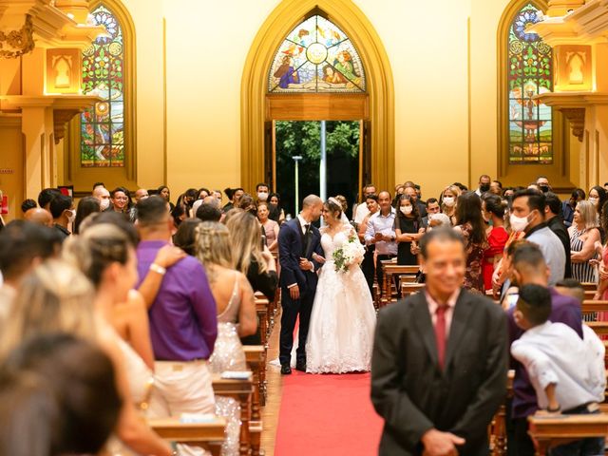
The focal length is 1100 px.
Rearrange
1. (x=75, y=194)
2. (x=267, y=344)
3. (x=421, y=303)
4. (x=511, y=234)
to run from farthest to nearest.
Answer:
(x=75, y=194), (x=267, y=344), (x=511, y=234), (x=421, y=303)

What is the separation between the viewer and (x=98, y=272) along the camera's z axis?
4098 millimetres

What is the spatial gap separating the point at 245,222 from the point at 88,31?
10568mm

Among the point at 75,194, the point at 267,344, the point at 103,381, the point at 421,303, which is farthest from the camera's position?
the point at 75,194

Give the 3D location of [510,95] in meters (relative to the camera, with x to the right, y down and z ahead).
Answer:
(4.33, -2.77, 23.02)

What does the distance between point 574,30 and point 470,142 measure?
5.38 meters

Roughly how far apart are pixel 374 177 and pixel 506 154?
9.20 feet

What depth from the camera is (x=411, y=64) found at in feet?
74.7

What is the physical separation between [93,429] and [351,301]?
10.1 meters

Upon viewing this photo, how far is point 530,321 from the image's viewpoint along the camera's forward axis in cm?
560

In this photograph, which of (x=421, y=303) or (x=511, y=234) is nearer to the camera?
(x=421, y=303)

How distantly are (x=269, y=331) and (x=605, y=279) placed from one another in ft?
18.1

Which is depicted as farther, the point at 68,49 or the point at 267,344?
the point at 68,49

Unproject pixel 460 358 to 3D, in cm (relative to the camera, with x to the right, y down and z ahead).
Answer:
(67, 56, 474)

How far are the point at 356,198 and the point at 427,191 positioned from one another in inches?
93.9

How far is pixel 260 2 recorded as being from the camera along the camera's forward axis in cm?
2272

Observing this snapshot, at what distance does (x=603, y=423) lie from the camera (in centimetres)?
542

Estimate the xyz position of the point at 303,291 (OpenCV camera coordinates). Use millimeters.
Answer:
(-5, 692, 12047)

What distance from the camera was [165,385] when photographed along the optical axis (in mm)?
5867

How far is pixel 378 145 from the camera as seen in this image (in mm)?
22844

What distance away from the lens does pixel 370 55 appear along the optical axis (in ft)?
74.3

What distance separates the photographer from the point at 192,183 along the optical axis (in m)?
22.6

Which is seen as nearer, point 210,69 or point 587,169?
point 587,169
